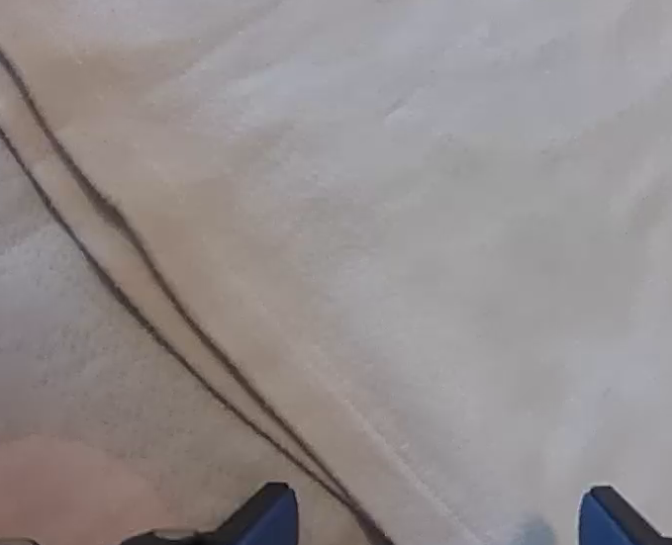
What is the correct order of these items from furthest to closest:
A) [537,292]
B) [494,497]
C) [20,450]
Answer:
1. [537,292]
2. [494,497]
3. [20,450]

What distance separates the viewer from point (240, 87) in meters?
0.192

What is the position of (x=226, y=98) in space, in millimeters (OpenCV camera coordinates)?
(-30, -46, 190)

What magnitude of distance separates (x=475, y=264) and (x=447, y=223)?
1.3 cm

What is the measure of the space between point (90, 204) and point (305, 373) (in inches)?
2.62

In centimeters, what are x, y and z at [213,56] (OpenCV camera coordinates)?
(-3.4, -5.8, 19.2)

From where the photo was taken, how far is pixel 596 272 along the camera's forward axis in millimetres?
204

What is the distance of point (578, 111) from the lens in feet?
0.719

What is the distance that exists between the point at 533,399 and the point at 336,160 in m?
0.081

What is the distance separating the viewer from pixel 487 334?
0.620 ft

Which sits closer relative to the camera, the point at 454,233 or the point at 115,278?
the point at 115,278

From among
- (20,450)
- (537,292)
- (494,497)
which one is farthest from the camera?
(537,292)

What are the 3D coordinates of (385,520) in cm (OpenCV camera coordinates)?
(1.1, 5.8, 16.6)

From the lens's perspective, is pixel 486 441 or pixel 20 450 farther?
pixel 486 441

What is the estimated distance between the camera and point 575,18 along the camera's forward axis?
0.759 feet

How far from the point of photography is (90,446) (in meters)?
0.158

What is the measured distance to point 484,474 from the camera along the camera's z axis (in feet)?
0.578

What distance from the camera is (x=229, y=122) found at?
18.8 cm

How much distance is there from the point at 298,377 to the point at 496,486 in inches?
2.23

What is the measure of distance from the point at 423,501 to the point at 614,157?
0.403ft

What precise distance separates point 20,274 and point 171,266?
37 millimetres

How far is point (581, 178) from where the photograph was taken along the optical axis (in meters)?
0.212

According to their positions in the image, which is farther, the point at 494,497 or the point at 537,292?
the point at 537,292
